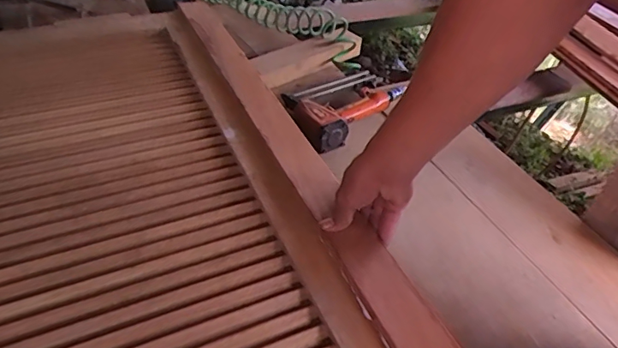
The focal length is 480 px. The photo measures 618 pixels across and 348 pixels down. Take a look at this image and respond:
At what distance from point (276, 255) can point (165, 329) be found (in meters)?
0.155

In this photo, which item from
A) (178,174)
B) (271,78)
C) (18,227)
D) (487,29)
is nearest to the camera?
(487,29)

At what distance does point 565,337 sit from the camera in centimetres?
62.0

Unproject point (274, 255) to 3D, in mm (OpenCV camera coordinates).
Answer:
(-43, 101, 588)

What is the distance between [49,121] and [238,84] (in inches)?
12.28

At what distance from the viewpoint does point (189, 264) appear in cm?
56.7

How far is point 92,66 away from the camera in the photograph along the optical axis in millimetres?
875

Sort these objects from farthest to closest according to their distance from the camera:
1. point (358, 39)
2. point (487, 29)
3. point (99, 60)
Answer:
point (358, 39), point (99, 60), point (487, 29)

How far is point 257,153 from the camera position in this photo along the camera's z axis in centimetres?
70.0

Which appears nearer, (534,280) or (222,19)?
(534,280)

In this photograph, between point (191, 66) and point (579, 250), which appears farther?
point (191, 66)

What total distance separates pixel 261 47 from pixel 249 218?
2.080ft

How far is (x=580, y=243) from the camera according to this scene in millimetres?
754

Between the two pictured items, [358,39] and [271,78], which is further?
[358,39]

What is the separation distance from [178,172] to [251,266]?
0.647 ft

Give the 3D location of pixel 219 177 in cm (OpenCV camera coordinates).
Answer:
(-12.9, 0.6, 68.4)

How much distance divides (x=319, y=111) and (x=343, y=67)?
0.317m

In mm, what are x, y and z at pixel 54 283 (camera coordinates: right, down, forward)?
(-285, 122, 532)

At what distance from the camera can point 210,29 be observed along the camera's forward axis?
1071mm

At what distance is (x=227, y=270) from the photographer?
56.5cm

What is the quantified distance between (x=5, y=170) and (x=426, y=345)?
0.597 metres

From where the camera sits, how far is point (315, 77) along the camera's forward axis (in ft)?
3.628

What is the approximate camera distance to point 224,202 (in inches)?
25.47
